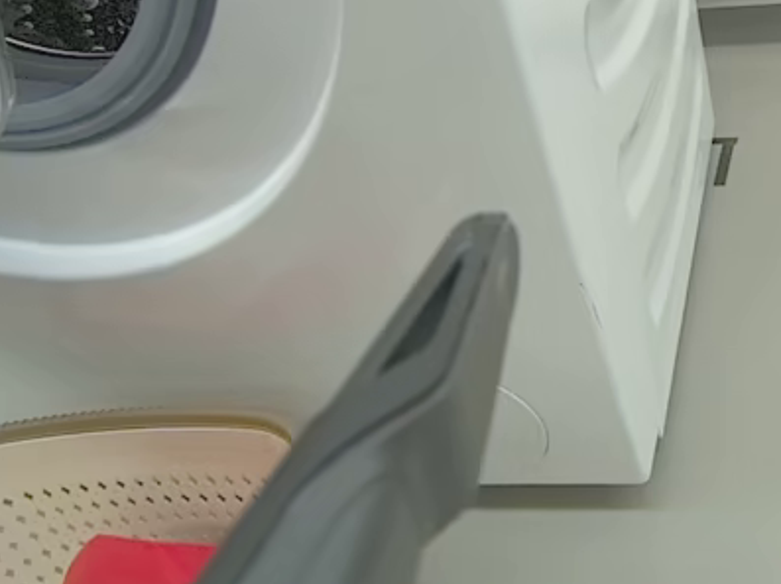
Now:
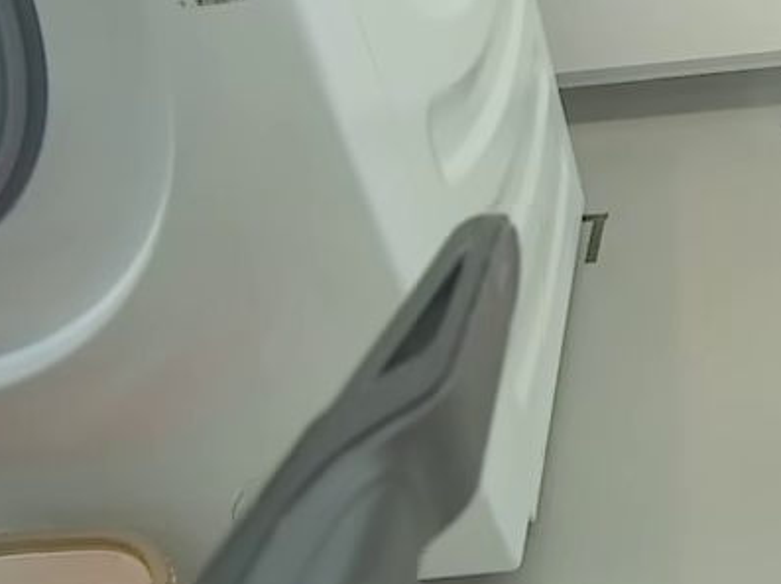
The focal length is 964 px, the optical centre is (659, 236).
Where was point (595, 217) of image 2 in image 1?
[724, 140]
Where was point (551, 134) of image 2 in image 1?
[689, 54]
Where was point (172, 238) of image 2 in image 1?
[332, 126]
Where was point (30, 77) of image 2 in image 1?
out of view
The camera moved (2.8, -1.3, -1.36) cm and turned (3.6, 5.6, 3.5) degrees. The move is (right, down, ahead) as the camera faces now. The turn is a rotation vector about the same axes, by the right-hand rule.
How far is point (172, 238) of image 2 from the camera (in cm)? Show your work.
In image 1: (332, 126)
Lens distortion: small
Without the rotation = (332, 126) rotated by (-3.6, -5.6, -3.5) degrees = (220, 208)
Parallax in x = 220 - 172 = 48 px
Pixels from centre = 220 - 659 = -439 px
Depth = (focal length · move right - pixels from centre · move ahead) / parallax = (964 · 2.8 - (-439) · (-1.36)) / 48 = (2699.2 - 597.04) / 48 = 2102.16 / 48 = 43.8 cm
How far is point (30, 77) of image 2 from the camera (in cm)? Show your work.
In image 1: out of view, so can't triangulate
Estimated depth ≈ 40.8 cm
